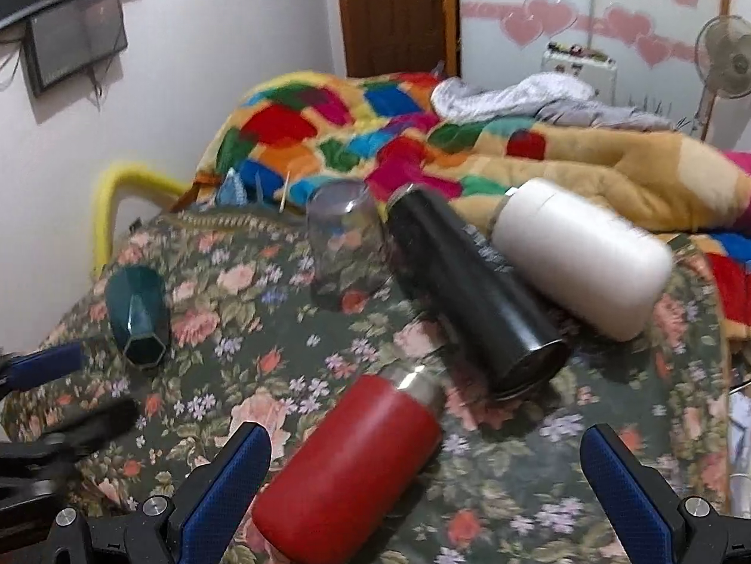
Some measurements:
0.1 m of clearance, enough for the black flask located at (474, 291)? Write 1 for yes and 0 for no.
1

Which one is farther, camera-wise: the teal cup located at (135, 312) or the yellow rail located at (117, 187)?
Between the teal cup located at (135, 312) and the yellow rail located at (117, 187), the one lying at greater depth is the yellow rail.

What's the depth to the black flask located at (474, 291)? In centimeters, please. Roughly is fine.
The camera sees the black flask located at (474, 291) at a depth of 23 cm.

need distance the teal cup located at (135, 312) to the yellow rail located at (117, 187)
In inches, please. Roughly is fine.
The Euclidean distance from the teal cup located at (135, 312) to the yellow rail located at (117, 187) measures 47 in.

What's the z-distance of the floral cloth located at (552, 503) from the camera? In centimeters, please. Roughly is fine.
The distance between the lens and the floral cloth located at (552, 503) is 20 cm.

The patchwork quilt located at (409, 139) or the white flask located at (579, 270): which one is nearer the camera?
Between the white flask located at (579, 270) and the patchwork quilt located at (409, 139), the nearer to the camera turns out to be the white flask.

